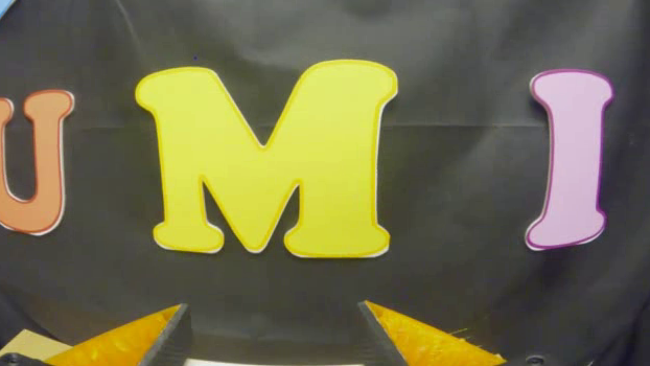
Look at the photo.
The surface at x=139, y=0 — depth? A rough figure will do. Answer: 371mm
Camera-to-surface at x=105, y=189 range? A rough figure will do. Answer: 424mm
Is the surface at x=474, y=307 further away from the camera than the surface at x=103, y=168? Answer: Yes
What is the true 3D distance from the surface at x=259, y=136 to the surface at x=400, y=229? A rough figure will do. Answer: 237mm
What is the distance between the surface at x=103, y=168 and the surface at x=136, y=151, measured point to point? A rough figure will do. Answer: 68mm
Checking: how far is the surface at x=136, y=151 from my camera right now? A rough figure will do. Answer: 416mm
